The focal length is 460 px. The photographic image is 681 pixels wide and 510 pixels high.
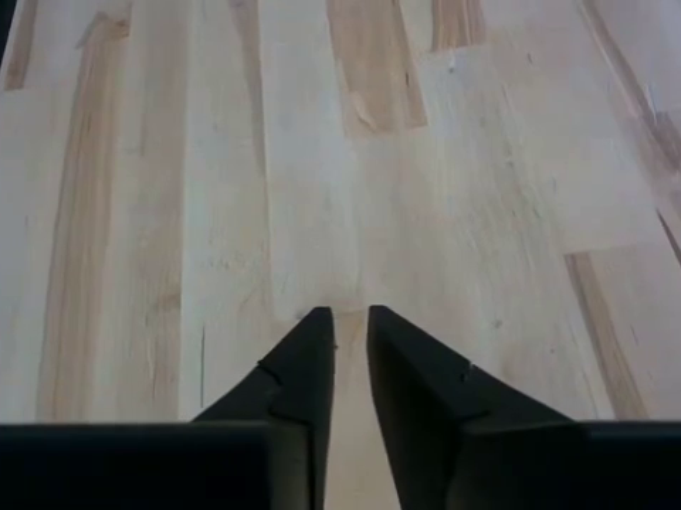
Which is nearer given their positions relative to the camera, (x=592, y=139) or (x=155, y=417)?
(x=155, y=417)

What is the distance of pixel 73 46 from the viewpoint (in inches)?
12.03

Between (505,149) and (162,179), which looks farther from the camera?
(162,179)

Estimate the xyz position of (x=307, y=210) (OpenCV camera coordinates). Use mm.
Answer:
(-17, -23, 234)

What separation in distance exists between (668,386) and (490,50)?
18.4 centimetres

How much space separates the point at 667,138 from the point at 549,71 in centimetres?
6.4

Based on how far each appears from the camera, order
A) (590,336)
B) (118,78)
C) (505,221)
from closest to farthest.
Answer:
1. (590,336)
2. (505,221)
3. (118,78)

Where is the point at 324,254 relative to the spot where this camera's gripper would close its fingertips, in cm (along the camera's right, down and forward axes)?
(-1.3, -1.8, 11.3)

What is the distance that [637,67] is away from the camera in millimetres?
239

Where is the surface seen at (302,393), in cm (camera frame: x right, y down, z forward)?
(-0.5, 2.0, 6.5)

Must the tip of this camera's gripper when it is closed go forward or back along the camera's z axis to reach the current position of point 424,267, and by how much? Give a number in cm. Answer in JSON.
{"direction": "forward", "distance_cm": 10.5}

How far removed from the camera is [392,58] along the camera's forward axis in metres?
0.263

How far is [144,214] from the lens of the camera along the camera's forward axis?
0.245 metres

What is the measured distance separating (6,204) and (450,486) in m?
0.296

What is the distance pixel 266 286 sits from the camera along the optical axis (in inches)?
8.69

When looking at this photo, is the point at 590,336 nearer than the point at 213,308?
Yes

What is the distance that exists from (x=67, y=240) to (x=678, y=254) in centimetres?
29.7

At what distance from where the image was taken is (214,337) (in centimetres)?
21.4

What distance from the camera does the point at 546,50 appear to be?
0.822 feet

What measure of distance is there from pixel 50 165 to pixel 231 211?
12.6cm

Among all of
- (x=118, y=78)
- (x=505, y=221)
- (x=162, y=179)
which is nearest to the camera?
(x=505, y=221)

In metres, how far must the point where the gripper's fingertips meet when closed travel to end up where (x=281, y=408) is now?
0.050

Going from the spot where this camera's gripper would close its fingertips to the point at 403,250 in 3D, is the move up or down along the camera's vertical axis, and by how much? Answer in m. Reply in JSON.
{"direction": "up", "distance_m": 0.020}

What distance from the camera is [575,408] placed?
0.185 metres

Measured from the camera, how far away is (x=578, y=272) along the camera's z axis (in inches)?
8.05

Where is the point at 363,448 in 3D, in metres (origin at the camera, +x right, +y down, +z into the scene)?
(0.009, 0.079, 0.189)

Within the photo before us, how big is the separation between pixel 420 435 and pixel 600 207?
0.183 m
